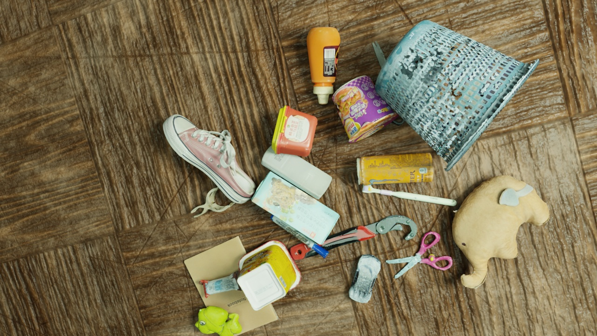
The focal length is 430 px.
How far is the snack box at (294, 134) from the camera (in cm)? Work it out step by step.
Endpoints: (288, 105), (277, 154)
Real span: about 10.0 cm
Apparent span = sqrt((288 - 277)^2 + (154 - 105)^2) = 50 px
Distance = focal length * real span / apparent span = 430 * 10.0 / 50 = 86.0 cm
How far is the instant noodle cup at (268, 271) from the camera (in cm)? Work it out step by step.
Endpoints: (240, 289), (292, 258)
Real span: about 12.4 cm
Apparent span = sqrt((292 - 240)^2 + (289 - 258)^2) = 61 px
Distance = focal length * real span / apparent span = 430 * 12.4 / 61 = 87.4 cm
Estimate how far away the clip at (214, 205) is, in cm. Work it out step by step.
Endpoints: (216, 187), (191, 213)
Real span: about 7.9 cm
Apparent span = sqrt((216 - 191)^2 + (213 - 187)^2) = 36 px
Distance = focal length * real span / apparent span = 430 * 7.9 / 36 = 94.4 cm
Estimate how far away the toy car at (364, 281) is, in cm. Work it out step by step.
Endpoints: (372, 255), (357, 301)
Real span: about 10.3 cm
Apparent span = sqrt((372 - 357)^2 + (301 - 255)^2) = 48 px
Distance = focal length * real span / apparent span = 430 * 10.3 / 48 = 92.3 cm
